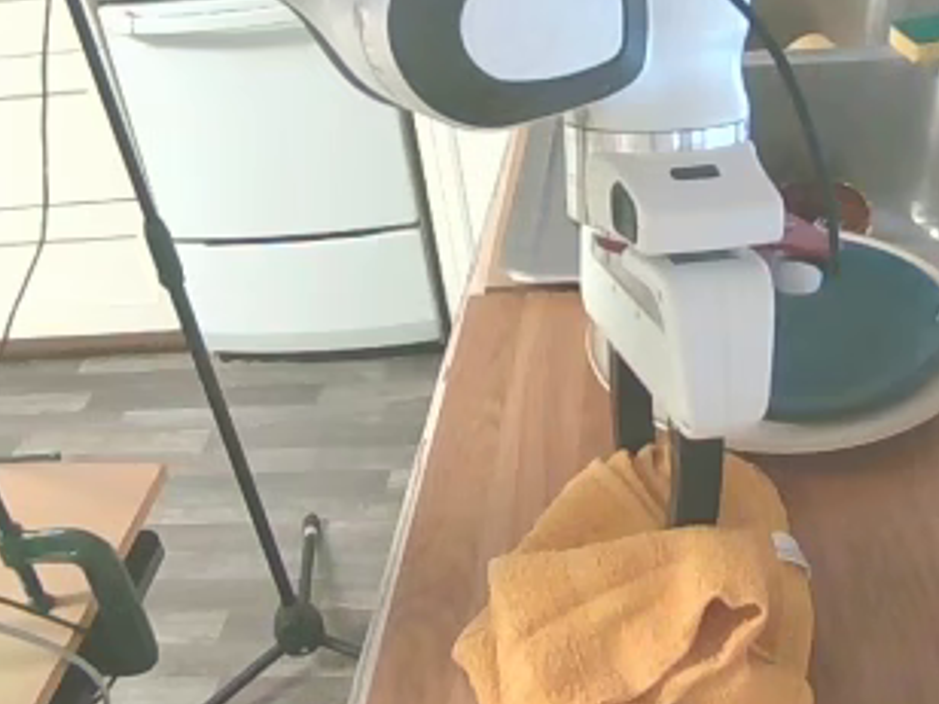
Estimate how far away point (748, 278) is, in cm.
49.8
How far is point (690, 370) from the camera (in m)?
0.494
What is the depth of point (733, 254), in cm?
50.5
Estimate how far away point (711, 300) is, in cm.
49.3
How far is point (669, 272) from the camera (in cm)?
49.5
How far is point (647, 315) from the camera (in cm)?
55.0
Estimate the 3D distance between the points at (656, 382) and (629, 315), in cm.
5.0
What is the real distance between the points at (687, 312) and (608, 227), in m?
0.066
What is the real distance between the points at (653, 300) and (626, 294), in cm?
4.0
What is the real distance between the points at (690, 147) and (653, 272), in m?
0.063
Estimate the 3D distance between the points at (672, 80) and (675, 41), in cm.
1.7
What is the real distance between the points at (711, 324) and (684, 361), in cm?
1.9
